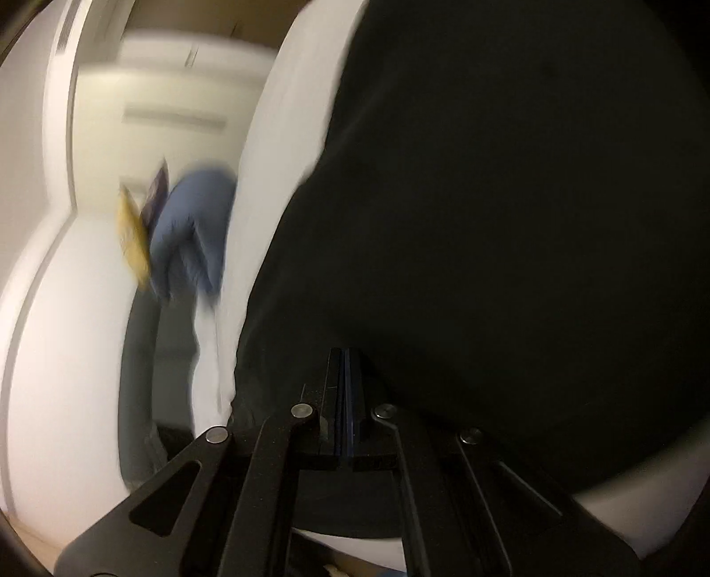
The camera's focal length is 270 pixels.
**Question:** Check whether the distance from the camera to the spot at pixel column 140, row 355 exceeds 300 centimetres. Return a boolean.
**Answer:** false

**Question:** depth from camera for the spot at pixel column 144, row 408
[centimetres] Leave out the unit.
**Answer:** 133

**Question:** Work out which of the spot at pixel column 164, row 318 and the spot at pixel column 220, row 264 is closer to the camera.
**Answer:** spot at pixel column 220, row 264

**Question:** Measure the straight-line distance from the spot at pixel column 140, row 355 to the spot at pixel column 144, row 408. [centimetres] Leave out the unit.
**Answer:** 39

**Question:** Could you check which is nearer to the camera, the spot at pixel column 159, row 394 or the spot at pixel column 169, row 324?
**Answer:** spot at pixel column 159, row 394

